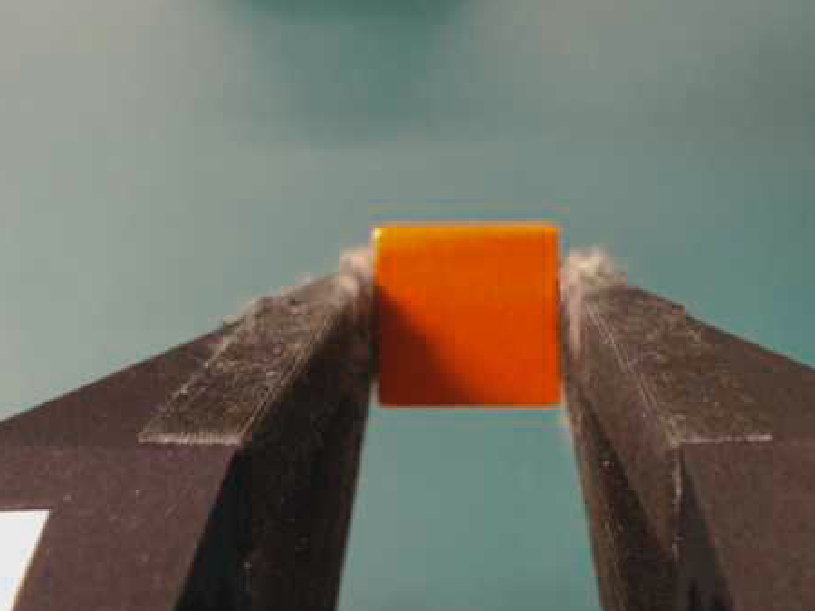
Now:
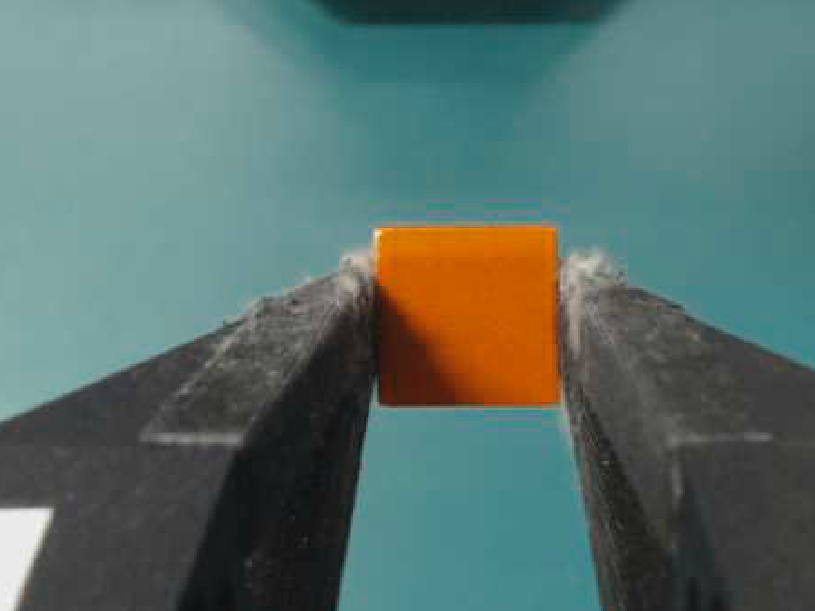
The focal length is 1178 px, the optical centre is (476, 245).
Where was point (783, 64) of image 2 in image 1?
out of view
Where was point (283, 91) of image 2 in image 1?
[204, 27]
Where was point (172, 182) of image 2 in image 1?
[99, 116]
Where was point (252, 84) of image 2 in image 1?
[174, 21]
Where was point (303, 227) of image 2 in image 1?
[226, 155]
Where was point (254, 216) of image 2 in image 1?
[179, 146]
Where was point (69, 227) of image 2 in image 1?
[0, 162]
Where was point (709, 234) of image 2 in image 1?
[613, 151]
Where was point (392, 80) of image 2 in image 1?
[308, 14]
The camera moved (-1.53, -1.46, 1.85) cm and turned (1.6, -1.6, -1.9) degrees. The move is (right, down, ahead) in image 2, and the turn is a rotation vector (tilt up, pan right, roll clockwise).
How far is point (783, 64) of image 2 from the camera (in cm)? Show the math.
Match in image 1: out of view, so can't triangulate
Depth: about 37.8 cm
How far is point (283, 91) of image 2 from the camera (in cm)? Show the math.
Match in image 1: (204, 27)
Lens distortion: small
With the camera's turn undone = (204, 27) rotated by (-1.6, 1.6, 1.9) degrees = (246, 54)
Disparity in x = 246 - 283 = -37 px
Pixels from centre = 246 - 476 = -230 px
Depth = (focal length * move right - pixels from centre * move ahead) / disparity = (1178 * (-1.53) - (-230) * 1.85) / (-37) = (-1802.34 - (-425.5)) / (-37) = -1376.84 / (-37) = 37.2 cm
